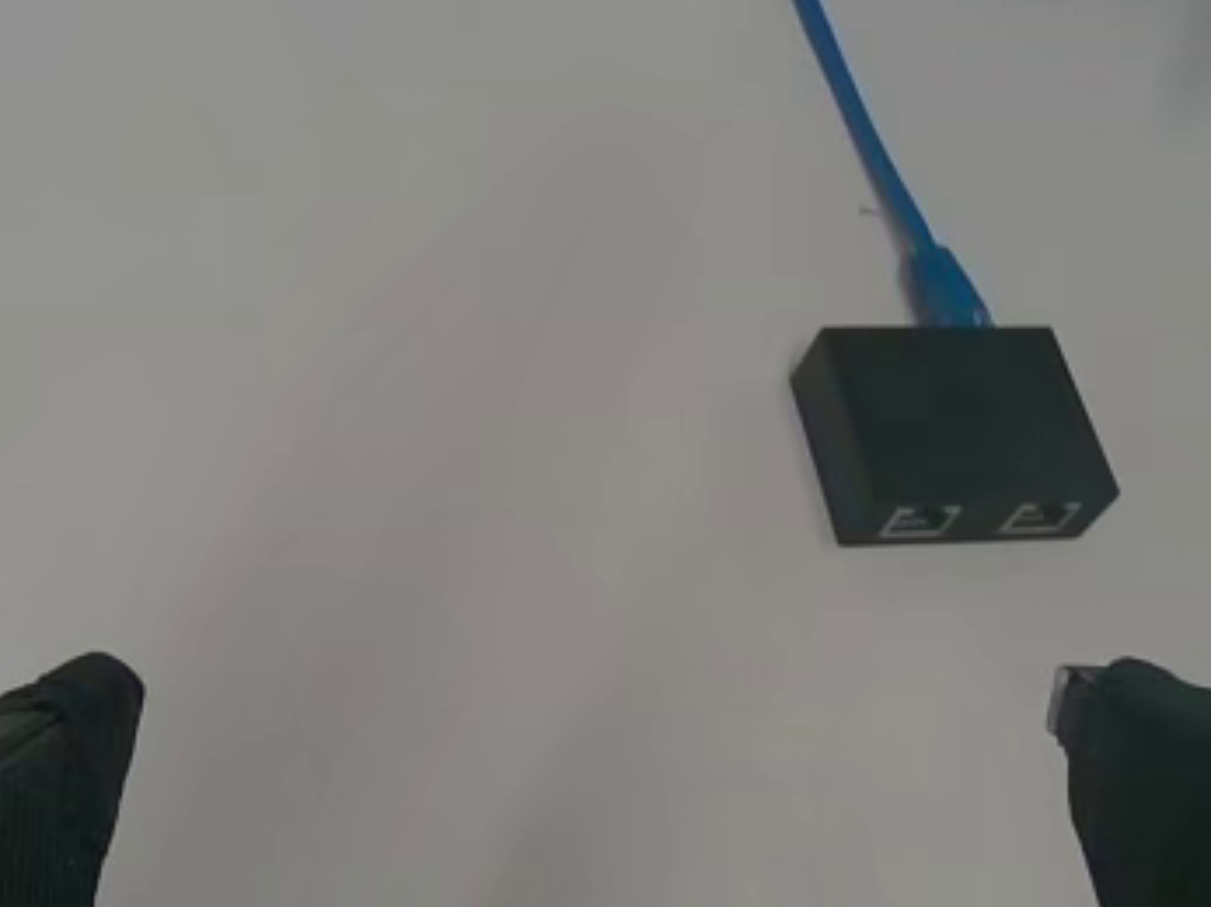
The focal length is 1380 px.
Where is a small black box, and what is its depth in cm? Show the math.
Position in the image: (951, 437)
Endpoints: (809, 438), (1091, 429)
Span in pixels = sqrt((1091 - 809)^2 + (438 - 429)^2) = 282 px
Actual span: about 5.5 cm
Distance from the camera = focal length * actual span / span in pixels = 1380 * 5.5 / 282 = 26.9 cm
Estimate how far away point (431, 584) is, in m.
0.245
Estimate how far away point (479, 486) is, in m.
0.257
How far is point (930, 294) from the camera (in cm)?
29.3
